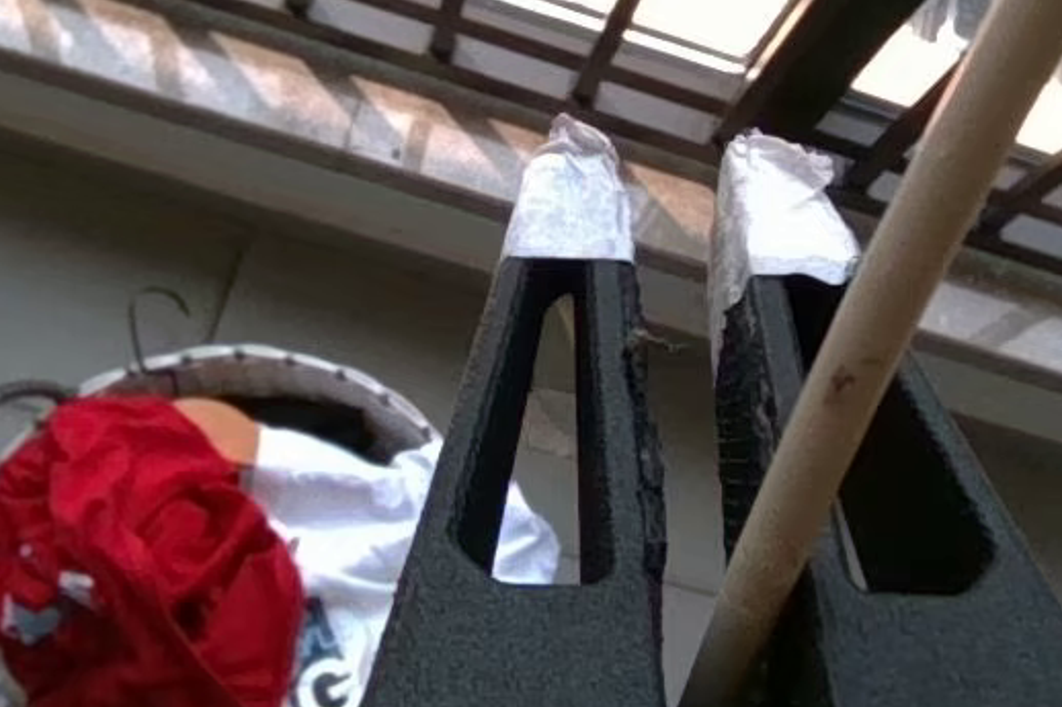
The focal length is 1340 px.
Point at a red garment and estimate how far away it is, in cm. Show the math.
Position in the image: (115, 505)
Opposite edges: (22, 686), (244, 495)
Apparent size = √((244 - 22)² + (686 - 495)²) = 293 px
Physical size ≈ 19.1 cm
Distance = focal length · physical size / apparent size = 1340 · 19.1 / 293 = 87.4 cm
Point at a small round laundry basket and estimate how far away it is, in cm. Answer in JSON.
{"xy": [263, 376], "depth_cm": 101.9}
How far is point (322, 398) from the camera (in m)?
1.039
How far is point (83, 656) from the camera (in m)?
0.868
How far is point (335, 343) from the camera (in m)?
1.363
